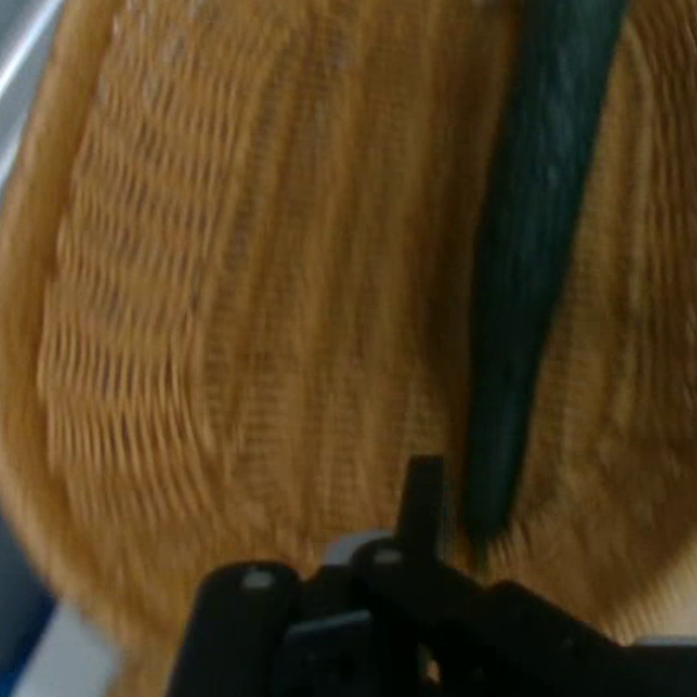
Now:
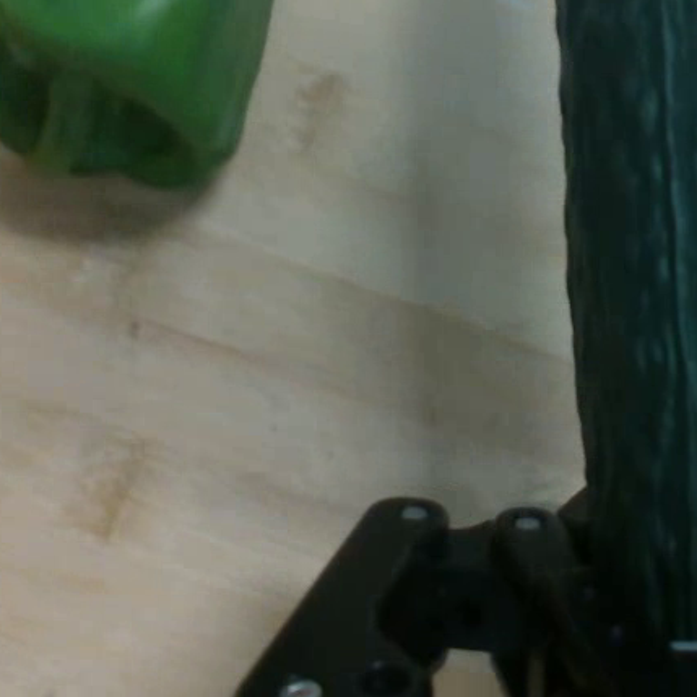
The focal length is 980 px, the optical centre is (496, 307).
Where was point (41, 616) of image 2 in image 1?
out of view
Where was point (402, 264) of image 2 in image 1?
out of view
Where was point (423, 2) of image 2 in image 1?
out of view
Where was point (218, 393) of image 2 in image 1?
out of view
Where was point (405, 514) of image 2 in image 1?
on the gripper
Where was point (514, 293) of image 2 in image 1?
out of view
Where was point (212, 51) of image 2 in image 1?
out of view
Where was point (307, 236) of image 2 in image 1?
out of view
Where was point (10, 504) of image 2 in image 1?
out of view
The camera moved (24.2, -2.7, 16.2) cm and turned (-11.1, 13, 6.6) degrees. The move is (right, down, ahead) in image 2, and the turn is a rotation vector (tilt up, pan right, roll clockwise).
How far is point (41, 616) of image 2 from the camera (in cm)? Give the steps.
Same point in image 1: out of view, so can't triangulate
Depth ≈ 20.8 cm
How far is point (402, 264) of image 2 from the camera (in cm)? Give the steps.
Same point in image 1: out of view, so can't triangulate
Depth ≈ 22.9 cm
